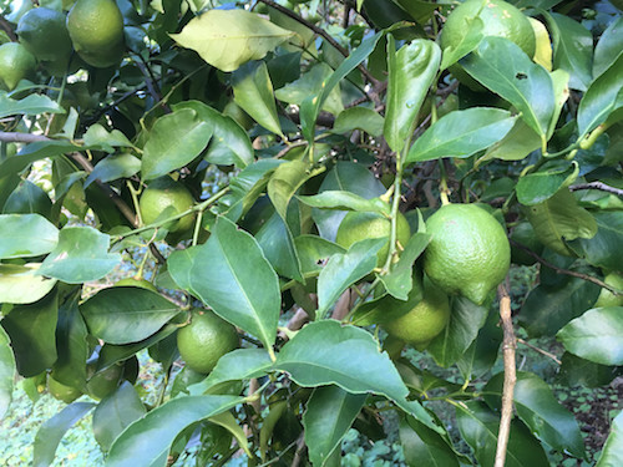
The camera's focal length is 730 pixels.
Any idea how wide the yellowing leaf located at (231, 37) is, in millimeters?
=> Just about 54 millimeters.
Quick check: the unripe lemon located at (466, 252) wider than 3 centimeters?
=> Yes.
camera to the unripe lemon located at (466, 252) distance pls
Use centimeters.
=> 49.5 centimeters, roughly.
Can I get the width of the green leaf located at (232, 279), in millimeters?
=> Looks like 52 millimeters.
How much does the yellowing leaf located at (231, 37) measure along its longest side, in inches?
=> Estimated 4.4 inches.
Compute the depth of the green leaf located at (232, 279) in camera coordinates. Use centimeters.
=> The depth is 51.0 centimeters.
